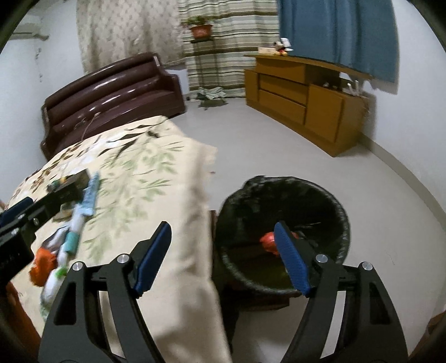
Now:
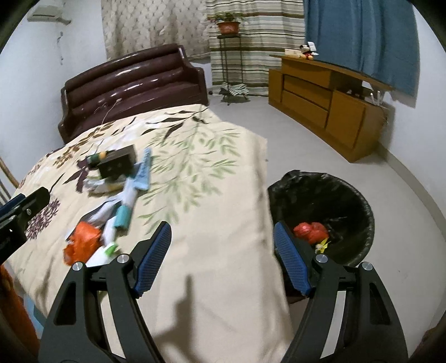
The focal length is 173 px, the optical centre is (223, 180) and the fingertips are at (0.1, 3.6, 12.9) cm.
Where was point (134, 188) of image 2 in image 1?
[81, 214]
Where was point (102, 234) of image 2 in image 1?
[57, 258]
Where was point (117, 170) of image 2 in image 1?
[68, 197]
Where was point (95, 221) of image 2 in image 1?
[52, 246]
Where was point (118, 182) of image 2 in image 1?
[70, 208]
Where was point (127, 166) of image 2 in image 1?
[75, 192]
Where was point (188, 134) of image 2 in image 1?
[136, 152]
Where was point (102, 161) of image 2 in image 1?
[57, 189]
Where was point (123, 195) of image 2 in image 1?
[72, 221]
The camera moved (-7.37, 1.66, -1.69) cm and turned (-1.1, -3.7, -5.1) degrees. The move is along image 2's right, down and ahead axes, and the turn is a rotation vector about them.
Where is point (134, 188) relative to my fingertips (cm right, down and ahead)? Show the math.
In image 1: (81, 214)
Lens distortion: too large to triangulate
Depth ≈ 21.0 cm
Right of the camera ≈ -11.9 cm
Down from the camera ≈ 1.2 cm
From the fingertips = (right, down, depth) - fingertips = (-11.9, 1.2, 21.0) - (0.1, 3.6, 12.9) = (-12.0, -2.4, 8.1) cm
Between the fingers? no
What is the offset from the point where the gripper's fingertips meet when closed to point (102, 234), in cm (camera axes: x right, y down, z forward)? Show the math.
In image 1: (57, 258)
Lens distortion: too large to triangulate
Depth ≈ 15.6 cm
Right of the camera ≈ -14.0 cm
Down from the camera ≈ 6.3 cm
From the fingertips = (right, down, depth) - fingertips = (-14.0, 6.3, 15.6) - (0.1, 3.6, 12.9) = (-14.1, 2.7, 2.7) cm
Between the fingers? no
